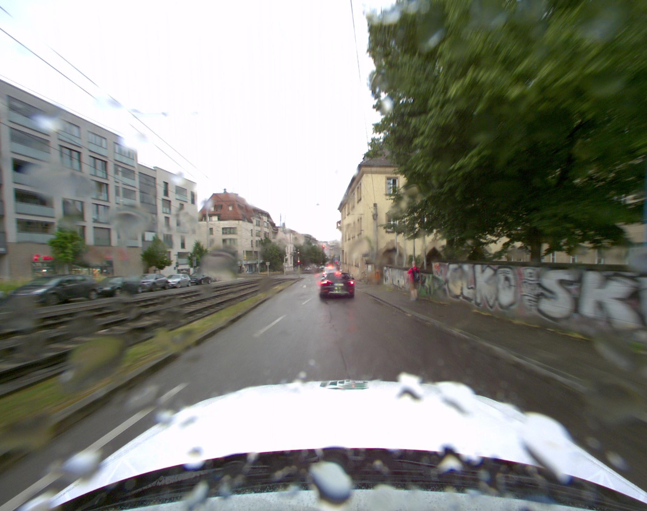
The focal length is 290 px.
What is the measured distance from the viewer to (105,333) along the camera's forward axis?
26.8 feet

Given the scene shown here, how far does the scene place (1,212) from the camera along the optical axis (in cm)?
2938

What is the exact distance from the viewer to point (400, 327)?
26.5ft

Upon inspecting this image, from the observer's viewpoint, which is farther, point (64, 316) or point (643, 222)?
point (64, 316)

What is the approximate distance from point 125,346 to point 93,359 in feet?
2.25

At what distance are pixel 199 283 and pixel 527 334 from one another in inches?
1443

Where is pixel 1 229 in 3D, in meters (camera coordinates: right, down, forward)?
(-30.41, -2.35, 29.90)

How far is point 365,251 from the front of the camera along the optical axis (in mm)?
28978

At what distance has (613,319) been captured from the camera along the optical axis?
16.0ft

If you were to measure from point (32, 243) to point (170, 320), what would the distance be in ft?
106

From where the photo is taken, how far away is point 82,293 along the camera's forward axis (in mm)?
18049

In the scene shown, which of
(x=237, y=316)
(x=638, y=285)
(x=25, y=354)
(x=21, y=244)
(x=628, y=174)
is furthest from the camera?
(x=21, y=244)

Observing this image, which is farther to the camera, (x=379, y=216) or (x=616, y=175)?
(x=379, y=216)

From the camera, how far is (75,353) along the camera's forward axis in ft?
18.3

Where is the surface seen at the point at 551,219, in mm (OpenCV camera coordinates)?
(5365, -832, 6612)

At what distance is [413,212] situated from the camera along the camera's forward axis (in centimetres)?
1331

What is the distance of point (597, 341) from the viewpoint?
513cm

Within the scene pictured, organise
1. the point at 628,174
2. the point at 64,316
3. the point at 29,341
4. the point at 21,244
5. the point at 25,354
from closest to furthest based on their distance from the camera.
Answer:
the point at 25,354, the point at 628,174, the point at 29,341, the point at 64,316, the point at 21,244

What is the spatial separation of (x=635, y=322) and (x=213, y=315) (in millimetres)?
10359

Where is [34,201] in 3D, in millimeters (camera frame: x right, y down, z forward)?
(-31230, -5668, 34205)

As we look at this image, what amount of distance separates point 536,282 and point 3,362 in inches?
437

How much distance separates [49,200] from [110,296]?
71.0 feet
